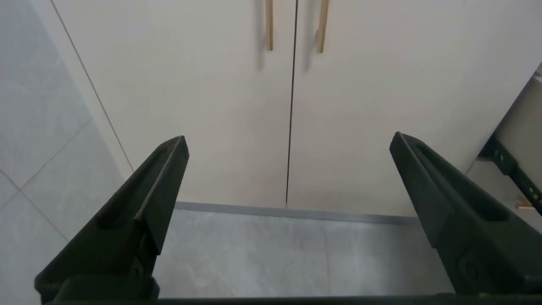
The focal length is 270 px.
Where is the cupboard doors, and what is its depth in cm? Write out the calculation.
Location: (382, 101)
Edges: (294, 108), (508, 108)
Span in the image = 508 - 294 = 214 px
Real span ≈ 37.8 cm
Depth = focal length · real span / span in the image = 270 · 37.8 / 214 = 47.7 cm
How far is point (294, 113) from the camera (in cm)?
52.5
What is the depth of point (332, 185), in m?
0.652
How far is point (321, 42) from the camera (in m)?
0.404
